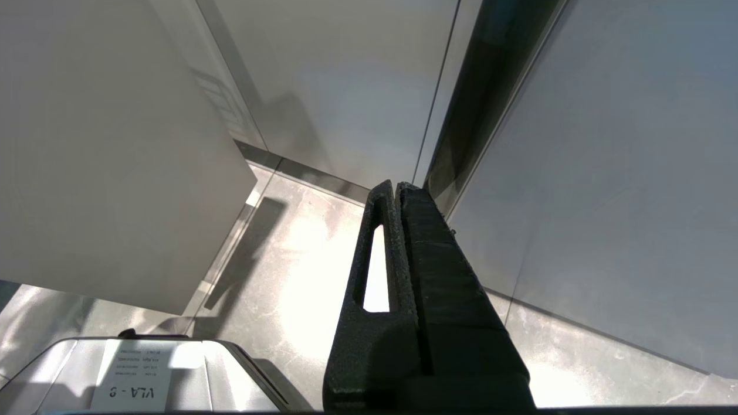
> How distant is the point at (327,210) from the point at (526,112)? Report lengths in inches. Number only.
23.8
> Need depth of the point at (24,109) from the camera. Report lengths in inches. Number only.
12.0
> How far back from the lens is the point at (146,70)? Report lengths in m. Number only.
0.405
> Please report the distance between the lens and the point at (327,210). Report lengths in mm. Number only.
847
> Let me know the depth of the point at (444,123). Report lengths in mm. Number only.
476
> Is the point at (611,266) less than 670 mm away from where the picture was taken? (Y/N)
Y
